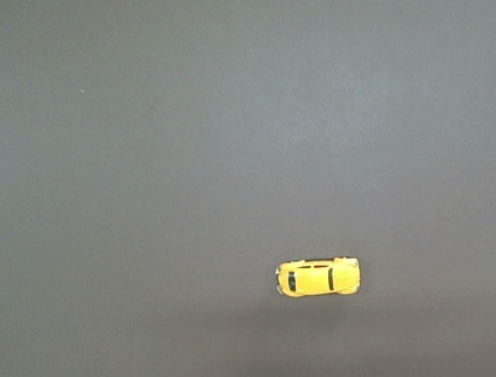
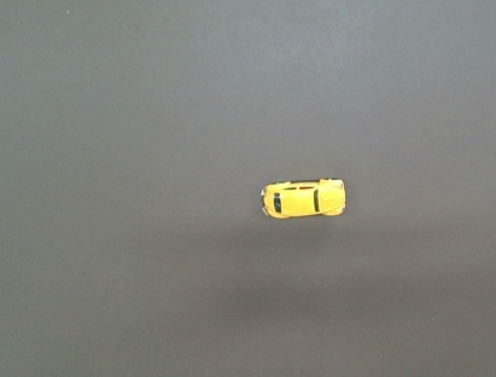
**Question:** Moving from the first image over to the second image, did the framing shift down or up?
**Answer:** down

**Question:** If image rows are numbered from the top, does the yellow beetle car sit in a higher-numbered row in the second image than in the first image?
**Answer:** no

